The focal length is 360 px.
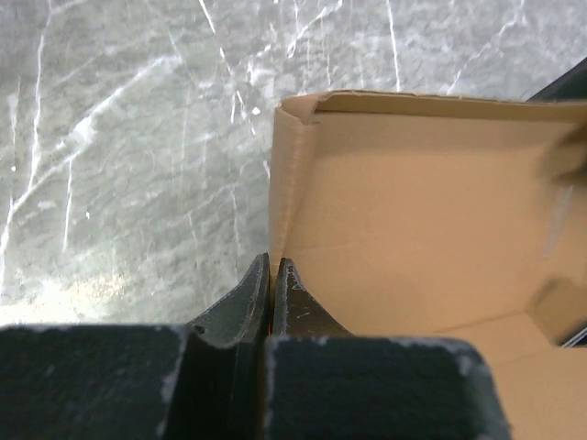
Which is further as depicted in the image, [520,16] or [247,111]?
[520,16]

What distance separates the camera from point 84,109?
23.8 cm

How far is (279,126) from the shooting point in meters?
0.122

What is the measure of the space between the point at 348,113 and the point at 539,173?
13.6 centimetres

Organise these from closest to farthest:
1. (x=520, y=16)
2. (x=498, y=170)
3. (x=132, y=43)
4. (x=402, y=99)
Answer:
(x=402, y=99) → (x=498, y=170) → (x=132, y=43) → (x=520, y=16)

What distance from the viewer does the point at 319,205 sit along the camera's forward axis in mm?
159

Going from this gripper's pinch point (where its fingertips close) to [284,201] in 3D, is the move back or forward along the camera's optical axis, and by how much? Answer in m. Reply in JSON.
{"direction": "back", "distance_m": 0.028}

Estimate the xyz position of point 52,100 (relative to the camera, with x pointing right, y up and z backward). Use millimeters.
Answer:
(-157, 80, -233)

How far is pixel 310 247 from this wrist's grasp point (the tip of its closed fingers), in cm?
2.2

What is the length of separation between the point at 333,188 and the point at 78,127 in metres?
0.181

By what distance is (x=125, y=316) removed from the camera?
0.694 ft

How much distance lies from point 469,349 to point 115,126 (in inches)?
10.27

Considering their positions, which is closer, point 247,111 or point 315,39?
point 247,111

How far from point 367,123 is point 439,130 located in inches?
1.69

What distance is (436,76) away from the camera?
370mm

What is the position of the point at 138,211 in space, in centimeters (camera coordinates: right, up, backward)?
(-9.9, 0.7, -23.1)

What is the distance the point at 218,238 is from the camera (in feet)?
0.800

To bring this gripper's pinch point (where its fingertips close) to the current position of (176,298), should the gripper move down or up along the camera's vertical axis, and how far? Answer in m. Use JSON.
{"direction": "down", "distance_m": 0.030}

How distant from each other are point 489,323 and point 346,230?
134mm

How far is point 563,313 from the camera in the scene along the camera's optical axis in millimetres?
228

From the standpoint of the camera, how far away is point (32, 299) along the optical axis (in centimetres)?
19.8

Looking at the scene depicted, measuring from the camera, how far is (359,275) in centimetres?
18.1

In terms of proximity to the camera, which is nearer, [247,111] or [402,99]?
[402,99]

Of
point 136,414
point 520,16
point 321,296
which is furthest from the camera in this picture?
point 520,16

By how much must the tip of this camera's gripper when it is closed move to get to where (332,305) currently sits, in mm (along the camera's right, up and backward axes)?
(26, -24, -32)

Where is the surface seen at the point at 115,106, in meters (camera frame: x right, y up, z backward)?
(-0.122, 0.080, -0.246)

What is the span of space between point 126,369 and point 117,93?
26.4cm
